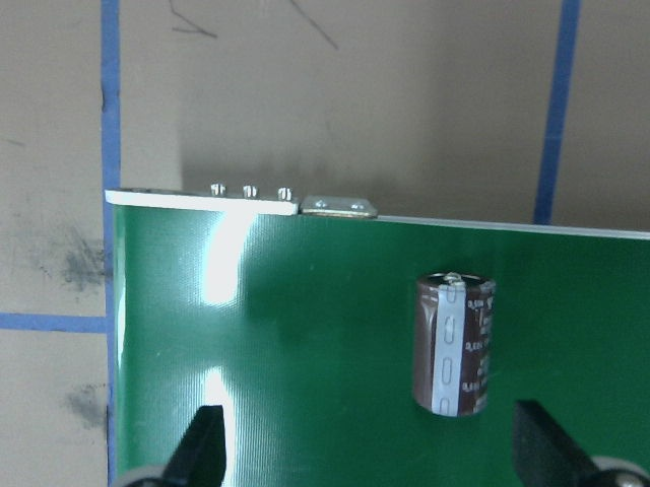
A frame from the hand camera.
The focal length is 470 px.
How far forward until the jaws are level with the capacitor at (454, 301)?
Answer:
Approximately 3.6 centimetres.
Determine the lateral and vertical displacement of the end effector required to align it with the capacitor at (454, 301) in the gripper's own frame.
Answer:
The gripper should go 4.0 centimetres to the right and 3.1 centimetres up.
